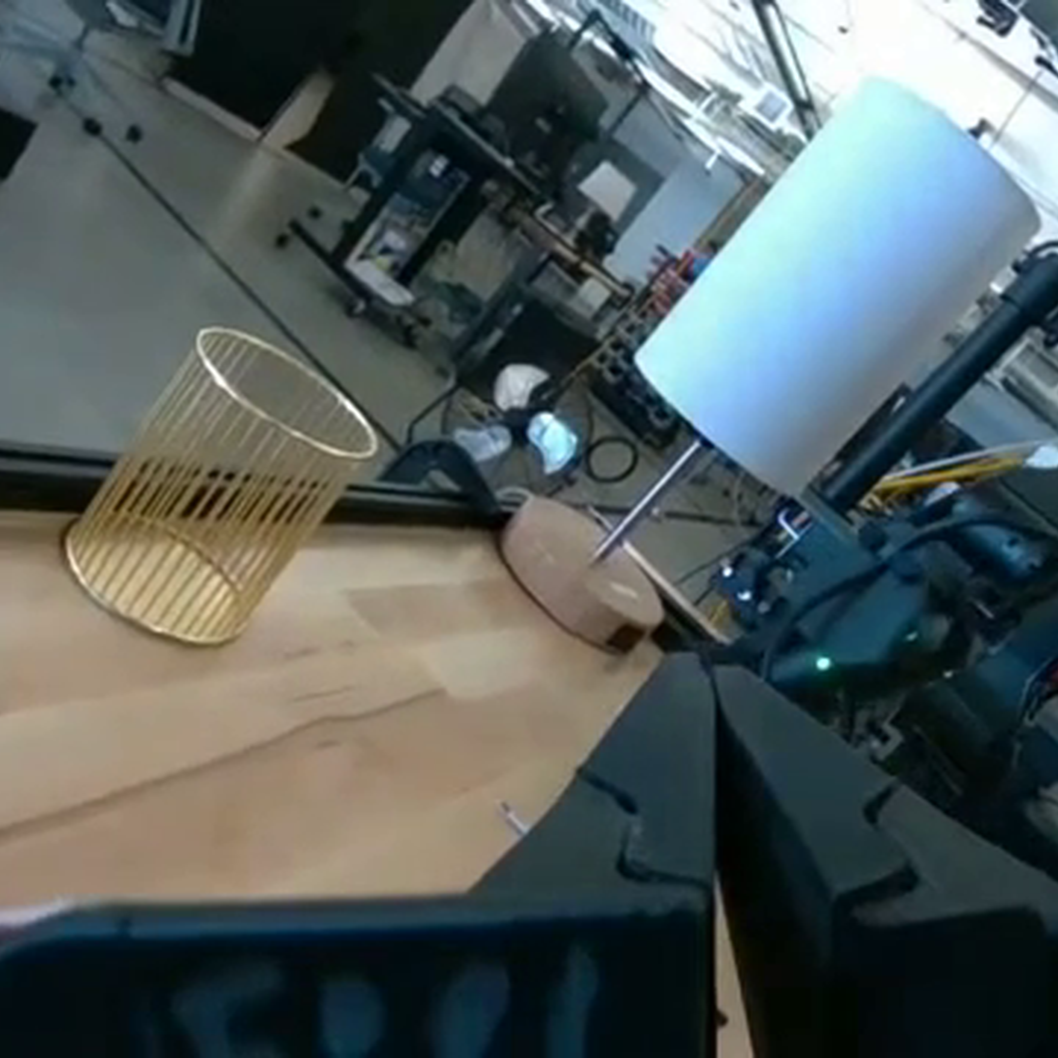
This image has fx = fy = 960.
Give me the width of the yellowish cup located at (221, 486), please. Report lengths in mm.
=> 73 millimetres or so.
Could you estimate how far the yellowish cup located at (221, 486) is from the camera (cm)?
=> 35.8 centimetres from the camera.
